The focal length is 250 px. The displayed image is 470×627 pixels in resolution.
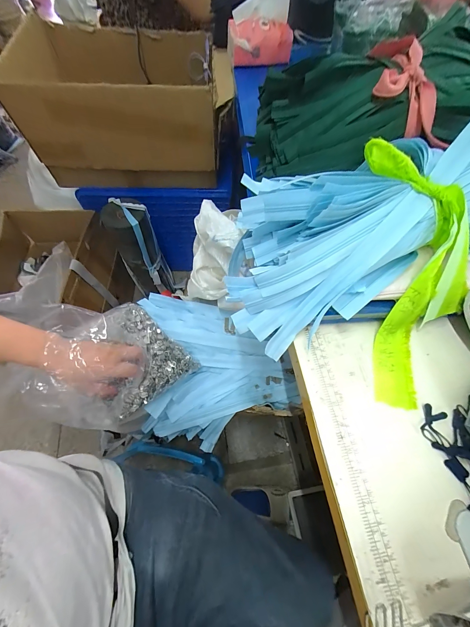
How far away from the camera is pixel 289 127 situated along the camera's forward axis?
412 mm

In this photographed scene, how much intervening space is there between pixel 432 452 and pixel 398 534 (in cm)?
10.3

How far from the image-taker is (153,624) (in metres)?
0.33

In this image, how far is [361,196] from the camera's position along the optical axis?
30.2 centimetres

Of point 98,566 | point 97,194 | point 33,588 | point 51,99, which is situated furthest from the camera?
point 97,194

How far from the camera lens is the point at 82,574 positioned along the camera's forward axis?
271 mm

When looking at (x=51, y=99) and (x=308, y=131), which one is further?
(x=51, y=99)

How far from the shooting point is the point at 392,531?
28.0 cm

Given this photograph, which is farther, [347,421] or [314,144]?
[314,144]

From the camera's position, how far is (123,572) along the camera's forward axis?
0.34 meters

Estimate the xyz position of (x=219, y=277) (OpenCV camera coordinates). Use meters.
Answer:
(-0.034, -0.078, 0.549)

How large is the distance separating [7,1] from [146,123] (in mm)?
1688

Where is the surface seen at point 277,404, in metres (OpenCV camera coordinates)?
(0.104, 0.224, 0.621)

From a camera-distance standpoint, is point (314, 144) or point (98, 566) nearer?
point (98, 566)

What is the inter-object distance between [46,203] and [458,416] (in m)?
1.55

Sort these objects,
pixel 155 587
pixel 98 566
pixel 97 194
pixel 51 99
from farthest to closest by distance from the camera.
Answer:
1. pixel 97 194
2. pixel 51 99
3. pixel 155 587
4. pixel 98 566

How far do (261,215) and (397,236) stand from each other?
0.17 meters

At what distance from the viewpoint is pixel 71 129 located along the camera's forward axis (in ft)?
2.05

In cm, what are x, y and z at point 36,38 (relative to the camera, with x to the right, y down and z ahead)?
(-61.0, -84.3, 78.1)

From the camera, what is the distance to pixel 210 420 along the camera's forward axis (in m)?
0.57

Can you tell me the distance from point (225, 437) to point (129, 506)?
569 millimetres

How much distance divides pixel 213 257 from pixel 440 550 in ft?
1.69

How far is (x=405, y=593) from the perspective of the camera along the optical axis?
25.6cm
